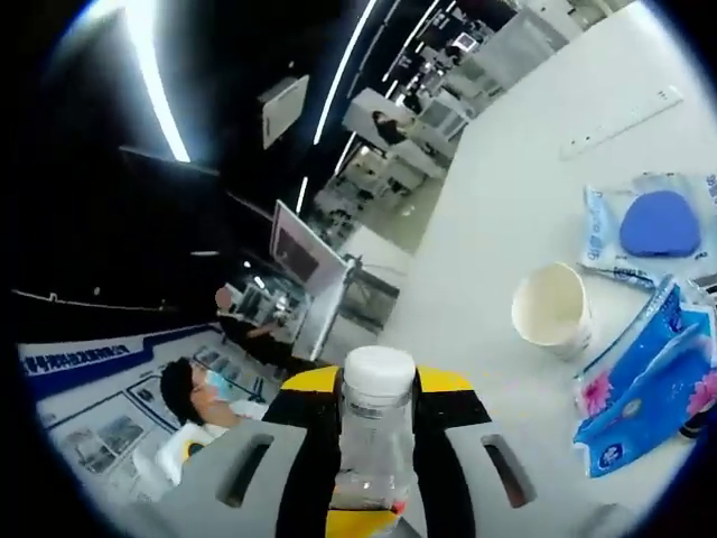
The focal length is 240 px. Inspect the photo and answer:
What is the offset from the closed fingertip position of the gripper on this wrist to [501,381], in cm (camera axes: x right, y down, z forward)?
(13.7, 8.4, 9.1)

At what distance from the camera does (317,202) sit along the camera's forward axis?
4.796 metres

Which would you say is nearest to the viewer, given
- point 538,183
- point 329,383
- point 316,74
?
point 329,383

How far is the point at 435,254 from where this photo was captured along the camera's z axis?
0.560 metres

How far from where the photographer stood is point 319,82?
9.941ft

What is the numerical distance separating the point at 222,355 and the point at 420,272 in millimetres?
4209

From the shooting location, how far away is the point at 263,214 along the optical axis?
2.219 ft

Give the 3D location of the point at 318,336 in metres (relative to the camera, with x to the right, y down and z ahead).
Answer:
(-0.119, 0.166, 0.494)

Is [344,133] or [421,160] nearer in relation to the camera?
[421,160]

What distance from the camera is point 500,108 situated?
0.631 metres

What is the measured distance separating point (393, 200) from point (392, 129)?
1788 millimetres

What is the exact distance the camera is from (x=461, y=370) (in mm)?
288

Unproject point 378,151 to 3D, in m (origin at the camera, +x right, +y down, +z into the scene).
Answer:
(0.098, -2.109, 4.238)

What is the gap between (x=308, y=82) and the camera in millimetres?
2830

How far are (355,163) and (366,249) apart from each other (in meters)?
3.002

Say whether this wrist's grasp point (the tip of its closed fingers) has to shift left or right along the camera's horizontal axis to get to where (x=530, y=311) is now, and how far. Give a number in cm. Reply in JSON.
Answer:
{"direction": "right", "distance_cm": 12.1}

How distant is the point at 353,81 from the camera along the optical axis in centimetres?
361.8

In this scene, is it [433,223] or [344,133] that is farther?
[344,133]

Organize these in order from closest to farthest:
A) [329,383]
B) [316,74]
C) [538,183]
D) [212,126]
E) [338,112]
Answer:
1. [329,383]
2. [538,183]
3. [212,126]
4. [316,74]
5. [338,112]

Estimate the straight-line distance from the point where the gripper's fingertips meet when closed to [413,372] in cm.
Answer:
2.9

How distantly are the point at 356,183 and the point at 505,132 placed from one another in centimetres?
447.2

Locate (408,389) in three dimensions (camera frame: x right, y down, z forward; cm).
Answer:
(1.6, 5.9, 9.7)

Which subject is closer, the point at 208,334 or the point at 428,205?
the point at 428,205

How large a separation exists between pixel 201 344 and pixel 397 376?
4.476 meters

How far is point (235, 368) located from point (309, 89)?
4766 millimetres

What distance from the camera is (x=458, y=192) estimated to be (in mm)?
625

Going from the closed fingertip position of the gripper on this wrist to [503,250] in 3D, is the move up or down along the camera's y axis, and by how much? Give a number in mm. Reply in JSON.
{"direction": "up", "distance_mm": 73}
